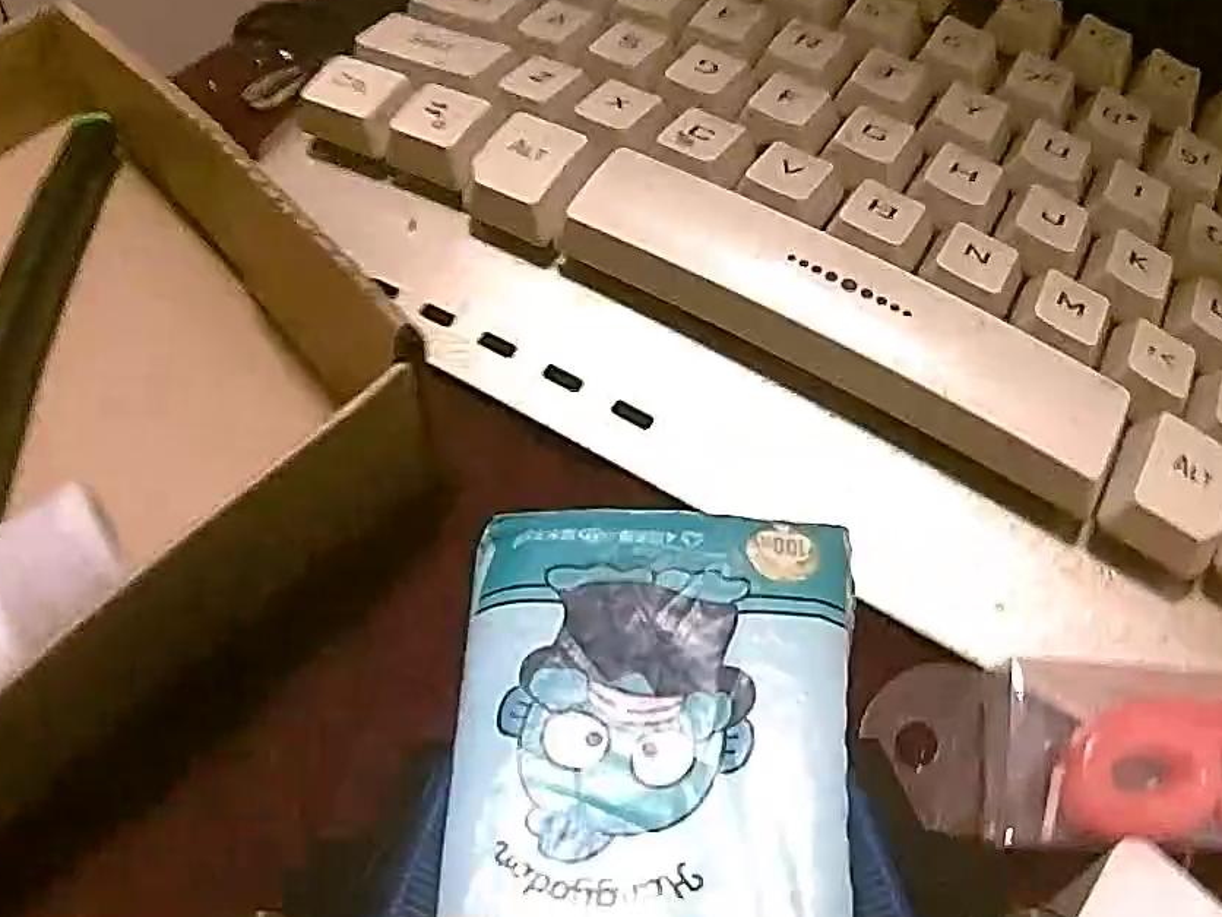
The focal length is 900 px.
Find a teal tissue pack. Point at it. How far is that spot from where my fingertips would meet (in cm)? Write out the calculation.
Where the fingertips would meet: at (653, 772), depth ≈ 12.9 cm
Teal tissue pack: at (643, 884), depth ≈ 9.8 cm
Forward = object depth − fingertip depth = 9.8 − 12.9 = -3.1 cm
Right of the fingertips ≈ -0.1 cm
Down from the fingertips ≈ 0.5 cm
Distance = √(forward² + right² + down²) = √((-3.1)² + (-0.1)² + 0.5²) = 3.1 cm
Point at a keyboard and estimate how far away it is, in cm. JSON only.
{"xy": [968, 217], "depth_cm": 15.4}
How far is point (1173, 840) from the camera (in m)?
0.113
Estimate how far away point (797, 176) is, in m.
0.155
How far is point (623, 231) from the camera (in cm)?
15.1
